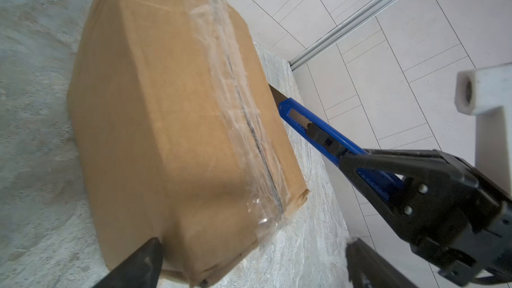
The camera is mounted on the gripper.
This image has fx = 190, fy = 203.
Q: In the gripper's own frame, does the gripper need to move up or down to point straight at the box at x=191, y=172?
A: up
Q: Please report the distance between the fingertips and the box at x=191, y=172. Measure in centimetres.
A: 4.6 centimetres
